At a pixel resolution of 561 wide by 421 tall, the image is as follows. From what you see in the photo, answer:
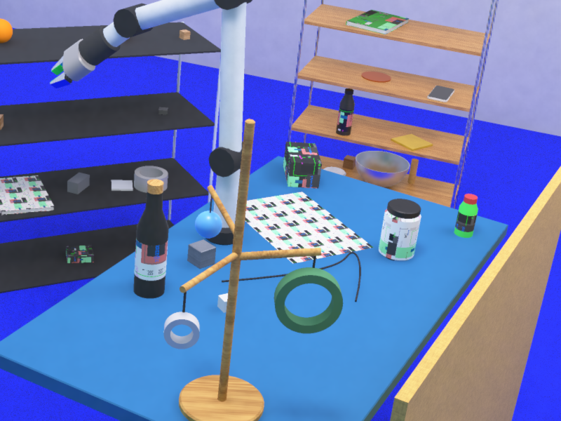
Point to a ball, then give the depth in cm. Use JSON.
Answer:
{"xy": [208, 224], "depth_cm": 157.7}

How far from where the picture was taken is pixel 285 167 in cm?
253.0

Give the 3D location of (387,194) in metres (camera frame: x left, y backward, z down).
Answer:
(-0.263, -2.492, -0.039)

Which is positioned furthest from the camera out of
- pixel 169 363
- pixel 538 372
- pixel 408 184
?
pixel 408 184

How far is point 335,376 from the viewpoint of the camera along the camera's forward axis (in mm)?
1774

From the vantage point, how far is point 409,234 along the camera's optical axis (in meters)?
2.152

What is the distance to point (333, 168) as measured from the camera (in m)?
3.649

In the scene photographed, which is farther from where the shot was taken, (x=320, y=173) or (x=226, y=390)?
(x=320, y=173)

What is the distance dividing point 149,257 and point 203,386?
31.9cm

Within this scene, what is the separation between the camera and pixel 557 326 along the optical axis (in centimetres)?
328.1

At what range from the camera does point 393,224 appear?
2.147 m

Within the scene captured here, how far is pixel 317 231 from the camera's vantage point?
2.268m

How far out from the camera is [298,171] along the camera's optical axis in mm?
2454

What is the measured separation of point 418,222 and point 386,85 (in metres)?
1.384

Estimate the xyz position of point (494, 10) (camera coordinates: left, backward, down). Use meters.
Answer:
(-0.726, -3.434, -0.679)

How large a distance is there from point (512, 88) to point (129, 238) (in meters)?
2.252

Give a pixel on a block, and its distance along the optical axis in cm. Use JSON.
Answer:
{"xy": [201, 254], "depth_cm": 204.6}

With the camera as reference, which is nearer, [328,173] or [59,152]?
[328,173]

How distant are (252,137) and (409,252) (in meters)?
0.814
